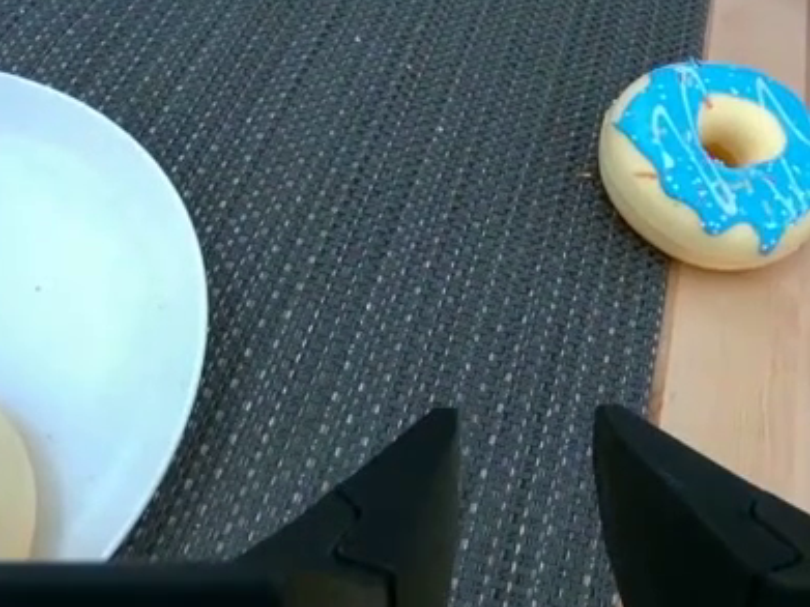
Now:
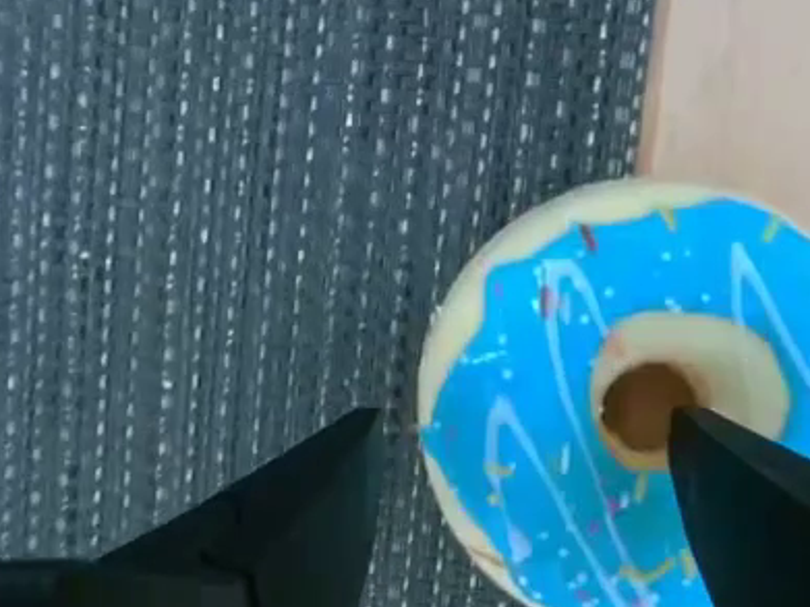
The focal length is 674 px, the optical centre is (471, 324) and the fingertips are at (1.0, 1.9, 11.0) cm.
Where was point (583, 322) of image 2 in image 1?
[696, 87]
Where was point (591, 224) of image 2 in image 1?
[697, 62]
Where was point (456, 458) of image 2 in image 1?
[636, 125]
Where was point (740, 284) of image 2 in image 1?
[761, 91]
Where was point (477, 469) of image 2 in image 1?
[647, 128]
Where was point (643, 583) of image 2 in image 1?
[728, 187]
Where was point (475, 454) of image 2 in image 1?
[647, 123]
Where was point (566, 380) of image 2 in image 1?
[688, 106]
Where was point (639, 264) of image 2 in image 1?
[718, 76]
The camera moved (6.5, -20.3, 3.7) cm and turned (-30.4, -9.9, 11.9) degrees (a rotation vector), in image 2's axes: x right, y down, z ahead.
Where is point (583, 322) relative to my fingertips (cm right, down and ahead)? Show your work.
Match in image 1: (696, 87)
Lens distortion: small
Without the rotation = (696, 87) rotated by (30.4, 9.9, -11.9) degrees = (856, -635)
Disparity in y = -635 - 322 = -957 px
Pixels from centre = -635 - 324 = -959 px
Depth = (focal length * move down - pixels from centre * move ahead) / disparity = (674 * (-20.3) - (-959) * 3.7) / (-957) = (-13682.2 - (-3548.3)) / (-957) = -10133.9 / (-957) = 10.6 cm
Right of the camera = (x - centre x) * depth / focal length = (583 - 471) * 10.6 / 674 = 1.8 cm
Down from the camera = (y - centre y) * depth / focal length = (322 - 324) * 10.6 / 674 = 0.0 cm
From the fingertips = (right, down, depth) - fingertips = (1.8, 0.0, 10.6) - (1.0, 1.9, 11.0) = (0.8, -1.9, -0.4) cm
Between the fingers? no
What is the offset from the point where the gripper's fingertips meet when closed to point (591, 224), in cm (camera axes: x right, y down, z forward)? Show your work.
Match in image 1: (697, 62)
Lens distortion: small
Without the rotation = (697, 62) rotated by (30.4, 9.9, -11.9) degrees = (859, -701)
Disparity in y = -701 - 224 = -925 px
Pixels from centre = -701 - 324 = -1025 px
Depth = (focal length * move down - pixels from centre * move ahead) / disparity = (674 * (-20.3) - (-1025) * 3.7) / (-925) = (-13682.2 - (-3792.5)) / (-925) = -9889.7 / (-925) = 10.7 cm
Right of the camera = (x - centre x) * depth / focal length = (591 - 471) * 10.7 / 674 = 1.9 cm
Down from the camera = (y - centre y) * depth / focal length = (224 - 324) * 10.7 / 674 = -1.6 cm
From the fingertips = (right, down, depth) - fingertips = (1.9, -1.6, 10.7) - (1.0, 1.9, 11.0) = (0.9, -3.5, -0.3) cm
Between the fingers? no
